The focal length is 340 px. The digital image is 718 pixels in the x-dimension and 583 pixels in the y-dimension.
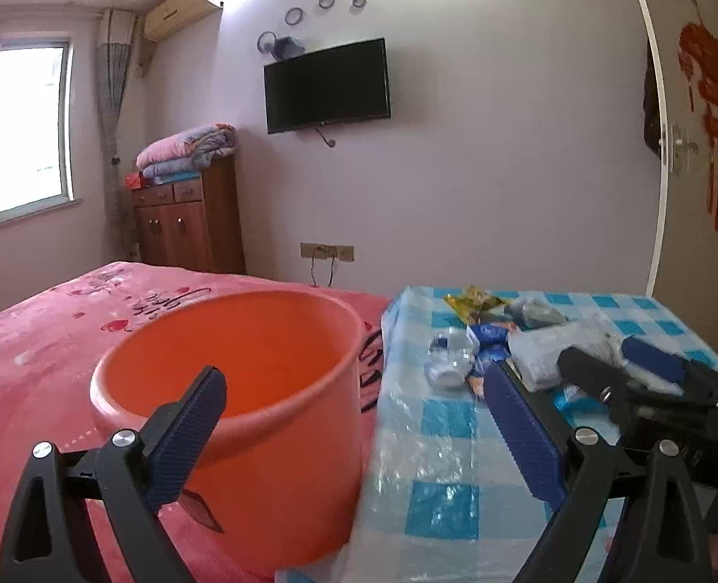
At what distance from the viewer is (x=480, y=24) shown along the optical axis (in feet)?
3.725

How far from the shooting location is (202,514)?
157mm

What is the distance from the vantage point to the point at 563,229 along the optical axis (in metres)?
1.383

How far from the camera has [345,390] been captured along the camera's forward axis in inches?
7.79

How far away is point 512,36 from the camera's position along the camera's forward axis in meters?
1.107

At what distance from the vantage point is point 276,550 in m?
0.183

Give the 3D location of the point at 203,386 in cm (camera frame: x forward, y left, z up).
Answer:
(9.5, 4.9, -3.1)

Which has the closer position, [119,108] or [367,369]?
[367,369]

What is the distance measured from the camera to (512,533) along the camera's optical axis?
0.184 meters

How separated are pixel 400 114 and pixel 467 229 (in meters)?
0.668

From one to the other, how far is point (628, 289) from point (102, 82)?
3.792 m

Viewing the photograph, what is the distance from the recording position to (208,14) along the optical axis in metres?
1.599

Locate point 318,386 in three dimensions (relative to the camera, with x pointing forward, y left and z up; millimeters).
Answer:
(174, 21, -51)

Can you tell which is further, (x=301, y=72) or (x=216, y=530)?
(x=301, y=72)

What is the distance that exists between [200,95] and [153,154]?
23.50 inches

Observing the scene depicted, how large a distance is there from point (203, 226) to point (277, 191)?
0.510 m

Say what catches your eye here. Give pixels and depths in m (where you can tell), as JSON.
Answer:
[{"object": "pink bedspread", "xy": [21, 354]}, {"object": "white door", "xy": [687, 147]}, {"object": "checked table", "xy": [440, 490], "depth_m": 0.235}, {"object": "orange bucket", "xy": [260, 409]}, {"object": "wooden cabinet", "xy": [191, 224], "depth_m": 1.899}, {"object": "wall television", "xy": [327, 86], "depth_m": 1.468}]

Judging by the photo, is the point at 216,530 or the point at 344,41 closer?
the point at 216,530
